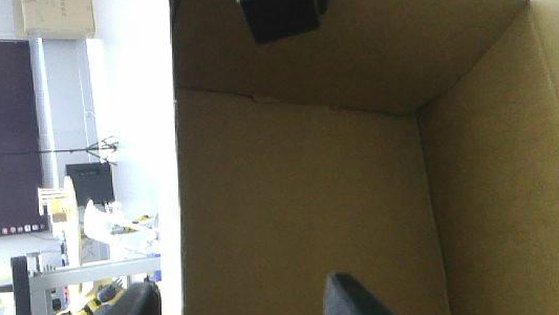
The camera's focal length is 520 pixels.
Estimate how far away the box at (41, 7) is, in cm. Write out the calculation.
Physical size ≈ 72.0 cm
Opposite edges: (13, 7), (91, 7)
Apparent size = 91 - 13 = 78 px
Depth = focal length · physical size / apparent size = 520 · 72.0 / 78 = 480.0 cm
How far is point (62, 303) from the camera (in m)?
5.334
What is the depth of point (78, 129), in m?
5.175
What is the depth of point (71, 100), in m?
5.182
